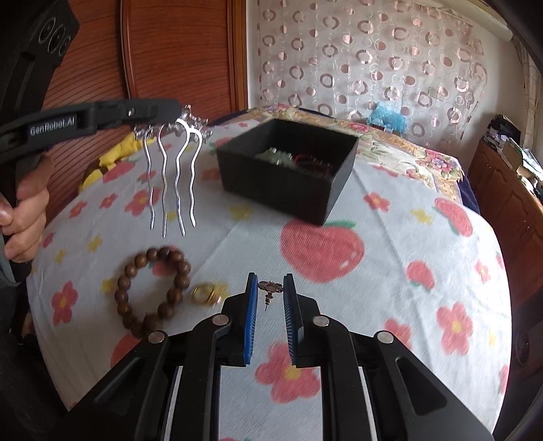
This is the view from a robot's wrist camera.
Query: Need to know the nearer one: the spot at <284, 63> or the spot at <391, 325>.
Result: the spot at <391, 325>
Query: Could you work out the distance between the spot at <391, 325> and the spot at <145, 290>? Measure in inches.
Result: 8.2 in
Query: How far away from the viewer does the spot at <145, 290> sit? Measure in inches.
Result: 6.1 in
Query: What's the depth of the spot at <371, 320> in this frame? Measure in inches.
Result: 5.4 in
